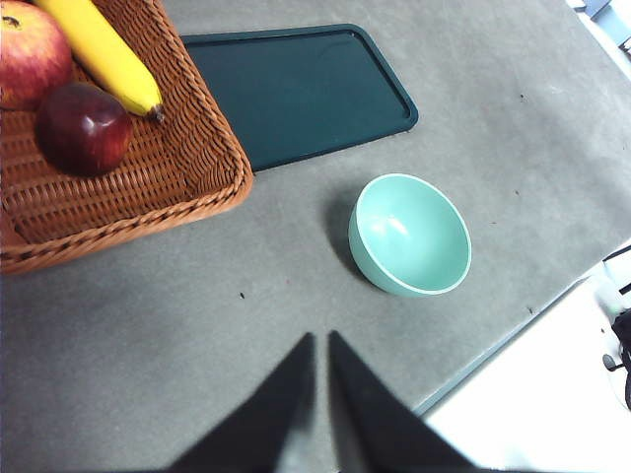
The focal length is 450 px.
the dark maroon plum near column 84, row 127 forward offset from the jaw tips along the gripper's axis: 206 mm.
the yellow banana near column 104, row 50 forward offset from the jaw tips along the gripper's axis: 282 mm.
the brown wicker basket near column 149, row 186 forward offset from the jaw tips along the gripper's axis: 253 mm.
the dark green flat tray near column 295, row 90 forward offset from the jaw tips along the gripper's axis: 413 mm.
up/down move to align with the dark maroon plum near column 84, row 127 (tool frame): 34 mm up.
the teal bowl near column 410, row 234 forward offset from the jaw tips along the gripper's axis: 329 mm.
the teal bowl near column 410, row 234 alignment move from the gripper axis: 89 mm right, then 87 mm down.
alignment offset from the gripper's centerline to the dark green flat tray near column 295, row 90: 32 mm left, then 50 mm up.
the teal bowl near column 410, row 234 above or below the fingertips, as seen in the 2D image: Above.
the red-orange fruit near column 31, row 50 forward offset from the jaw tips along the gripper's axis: 226 mm.
